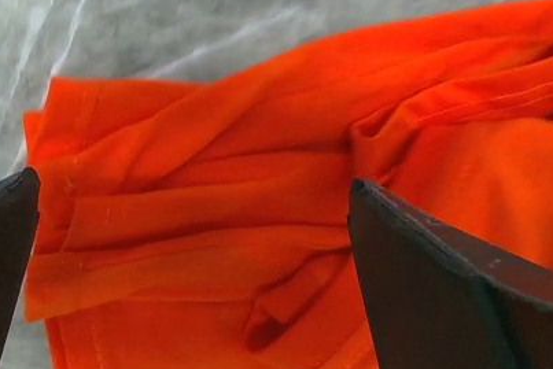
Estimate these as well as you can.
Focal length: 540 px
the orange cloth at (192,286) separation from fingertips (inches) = 2.8
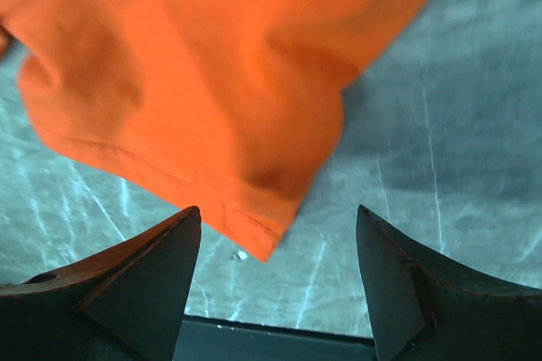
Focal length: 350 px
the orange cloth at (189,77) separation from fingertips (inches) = 2.8
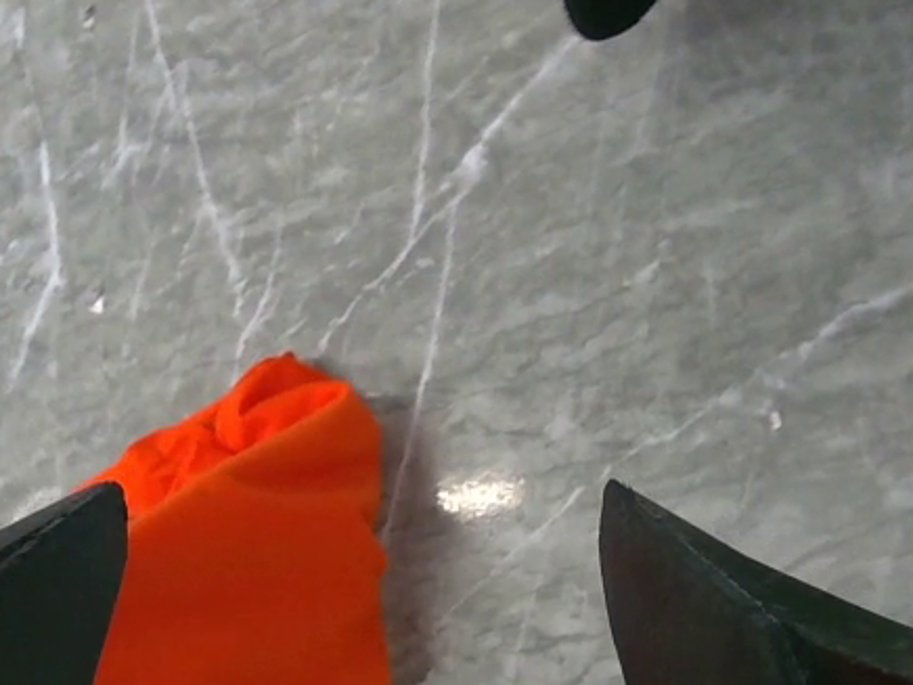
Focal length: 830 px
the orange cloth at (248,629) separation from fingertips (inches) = 7.5
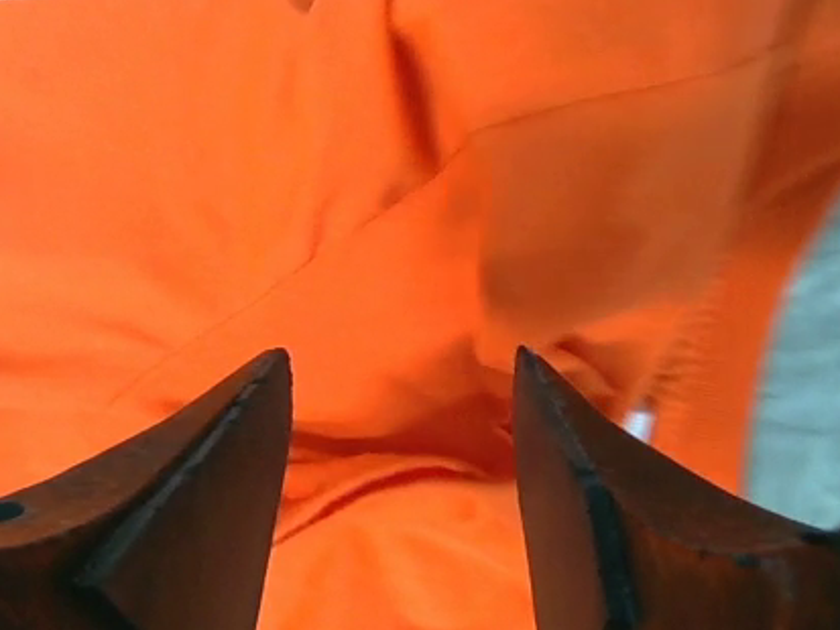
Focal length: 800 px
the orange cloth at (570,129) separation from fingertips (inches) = 2.3
